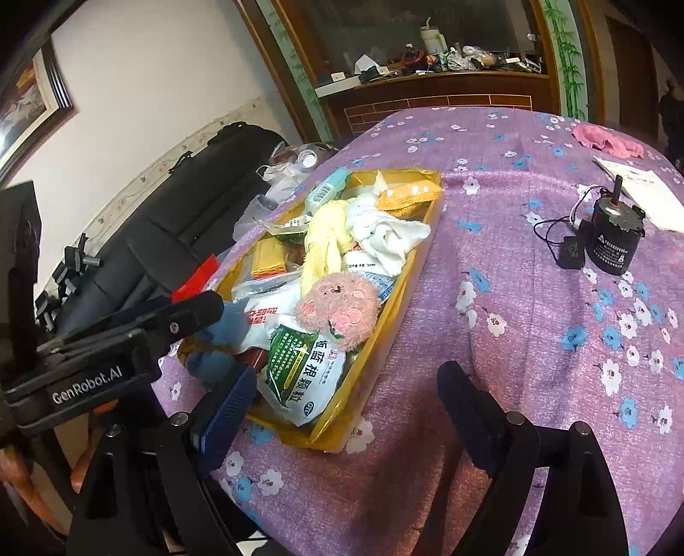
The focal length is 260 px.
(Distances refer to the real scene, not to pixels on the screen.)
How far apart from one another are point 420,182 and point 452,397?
0.644 feet

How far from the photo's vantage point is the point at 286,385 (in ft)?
0.504

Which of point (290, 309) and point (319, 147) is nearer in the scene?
point (290, 309)

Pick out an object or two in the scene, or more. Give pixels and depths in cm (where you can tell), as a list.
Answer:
- yellow tray (385, 342)
- white cloth (385, 231): 18.6 cm
- yellow towel (325, 244): 23.3 cm
- pink plush (338, 306): 15.6 cm
- pink cloth (607, 139)
- white paper (641, 197)

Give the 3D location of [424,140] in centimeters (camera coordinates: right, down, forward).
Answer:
(15.2, -29.6, 43.5)

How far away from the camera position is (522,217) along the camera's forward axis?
23.3 centimetres

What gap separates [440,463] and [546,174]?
38.0 cm

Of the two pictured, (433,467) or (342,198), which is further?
(342,198)

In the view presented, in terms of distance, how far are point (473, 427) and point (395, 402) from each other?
9.4 cm

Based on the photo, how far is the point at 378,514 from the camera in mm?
111

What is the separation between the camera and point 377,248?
0.636ft

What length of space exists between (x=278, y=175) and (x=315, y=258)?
1010 mm

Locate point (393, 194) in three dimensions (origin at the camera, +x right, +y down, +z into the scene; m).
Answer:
(0.042, -0.090, 0.226)

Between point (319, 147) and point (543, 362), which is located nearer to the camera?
point (543, 362)

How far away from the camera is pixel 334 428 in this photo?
5.19 inches

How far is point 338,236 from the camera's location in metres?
0.248

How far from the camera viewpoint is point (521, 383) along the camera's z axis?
13.7 centimetres

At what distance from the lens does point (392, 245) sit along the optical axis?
0.594 feet
